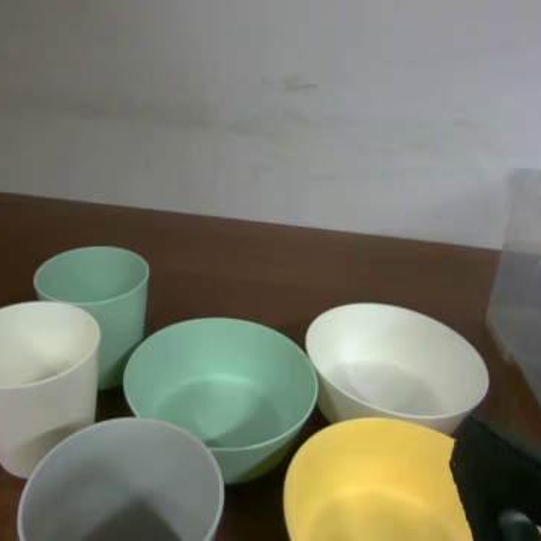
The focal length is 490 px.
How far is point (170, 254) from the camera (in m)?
0.549
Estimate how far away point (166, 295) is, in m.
0.475
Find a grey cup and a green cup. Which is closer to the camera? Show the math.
Grey cup: at (126, 481), depth ≈ 22.9 cm
Green cup: at (220, 376), depth ≈ 36.7 cm
Compare the depths: 22.9 < 36.7
Closer to the camera: grey cup
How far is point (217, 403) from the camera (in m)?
0.347
